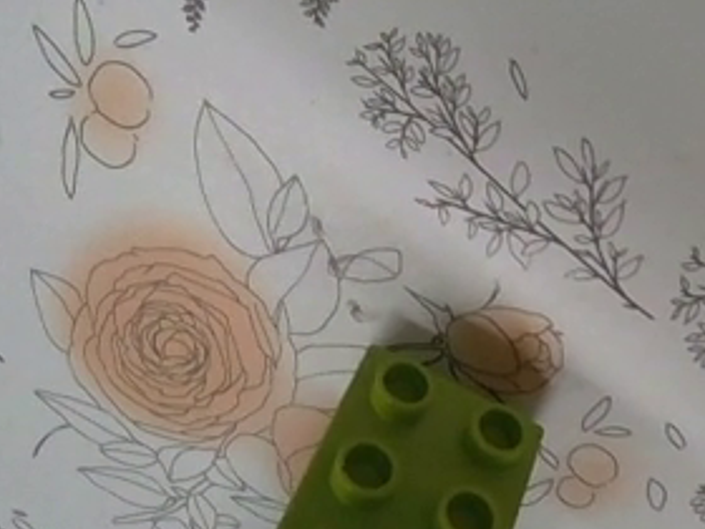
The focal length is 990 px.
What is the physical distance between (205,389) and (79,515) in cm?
4.3

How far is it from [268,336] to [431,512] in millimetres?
47

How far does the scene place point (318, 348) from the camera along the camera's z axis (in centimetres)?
16.8

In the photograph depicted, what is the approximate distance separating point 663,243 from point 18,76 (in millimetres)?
104

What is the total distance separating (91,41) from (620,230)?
86mm

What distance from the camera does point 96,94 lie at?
16.1 cm

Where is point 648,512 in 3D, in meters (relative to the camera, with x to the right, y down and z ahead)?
(0.051, 0.043, 0.164)

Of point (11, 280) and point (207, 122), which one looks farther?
point (11, 280)

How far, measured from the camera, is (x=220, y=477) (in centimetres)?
18.4

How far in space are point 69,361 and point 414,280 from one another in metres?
0.07

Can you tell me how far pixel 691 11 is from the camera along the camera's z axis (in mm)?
133

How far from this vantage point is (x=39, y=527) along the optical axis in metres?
0.20

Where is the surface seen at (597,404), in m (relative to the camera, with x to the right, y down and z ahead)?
(0.041, 0.023, 0.159)

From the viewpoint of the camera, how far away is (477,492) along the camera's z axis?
0.14 m

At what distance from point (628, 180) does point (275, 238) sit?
57mm

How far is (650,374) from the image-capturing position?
0.15m

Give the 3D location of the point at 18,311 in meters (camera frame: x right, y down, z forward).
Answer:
(-0.059, 0.009, 0.181)

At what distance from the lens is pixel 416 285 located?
0.16 metres

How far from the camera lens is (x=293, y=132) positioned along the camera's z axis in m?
0.15

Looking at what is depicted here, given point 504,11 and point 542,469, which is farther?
point 542,469

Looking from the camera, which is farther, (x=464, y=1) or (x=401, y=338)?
(x=401, y=338)
